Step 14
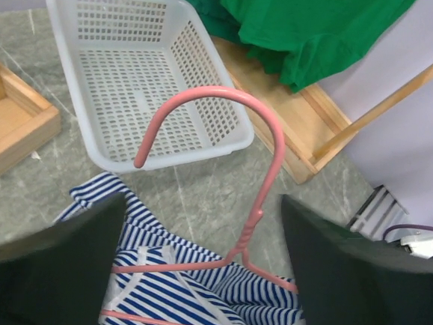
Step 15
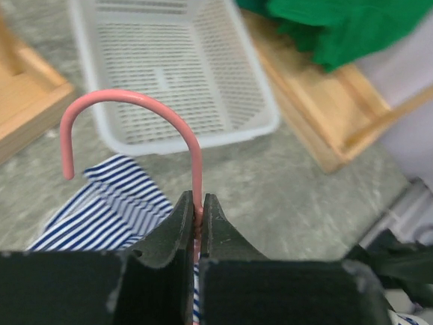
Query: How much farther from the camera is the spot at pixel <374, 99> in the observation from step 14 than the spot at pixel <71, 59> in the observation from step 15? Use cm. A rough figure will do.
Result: 20 cm
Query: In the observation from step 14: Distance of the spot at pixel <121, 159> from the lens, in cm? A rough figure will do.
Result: about 48 cm
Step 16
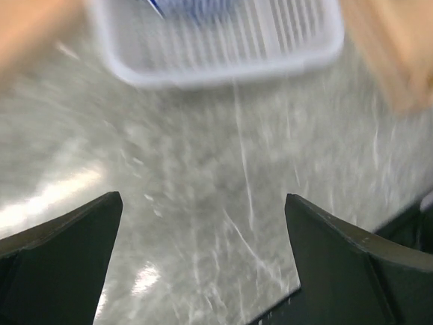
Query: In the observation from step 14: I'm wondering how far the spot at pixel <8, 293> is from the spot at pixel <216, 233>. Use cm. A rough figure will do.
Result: about 44 cm
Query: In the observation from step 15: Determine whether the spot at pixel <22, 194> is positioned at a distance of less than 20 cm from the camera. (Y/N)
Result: N
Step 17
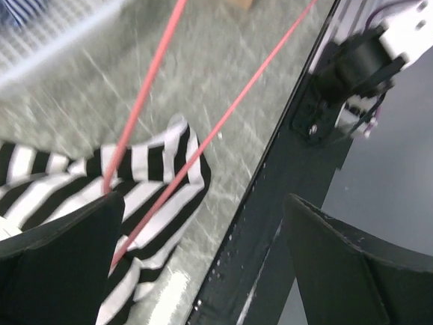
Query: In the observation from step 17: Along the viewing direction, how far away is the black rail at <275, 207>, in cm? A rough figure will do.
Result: about 45 cm
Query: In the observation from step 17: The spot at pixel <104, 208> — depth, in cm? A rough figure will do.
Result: about 13 cm
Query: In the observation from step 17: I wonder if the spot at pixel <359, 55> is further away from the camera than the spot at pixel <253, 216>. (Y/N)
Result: N
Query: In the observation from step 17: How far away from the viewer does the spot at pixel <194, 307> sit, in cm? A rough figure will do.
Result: about 39 cm
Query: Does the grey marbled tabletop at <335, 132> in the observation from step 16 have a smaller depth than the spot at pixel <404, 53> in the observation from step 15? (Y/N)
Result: Y
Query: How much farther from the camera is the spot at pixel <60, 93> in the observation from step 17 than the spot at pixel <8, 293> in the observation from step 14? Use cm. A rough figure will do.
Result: 33 cm
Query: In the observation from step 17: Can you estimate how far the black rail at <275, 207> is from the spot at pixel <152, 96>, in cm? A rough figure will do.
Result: about 25 cm
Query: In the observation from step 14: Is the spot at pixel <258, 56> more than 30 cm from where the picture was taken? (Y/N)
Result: Y
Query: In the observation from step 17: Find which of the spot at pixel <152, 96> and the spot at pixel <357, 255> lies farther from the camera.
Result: the spot at pixel <152, 96>
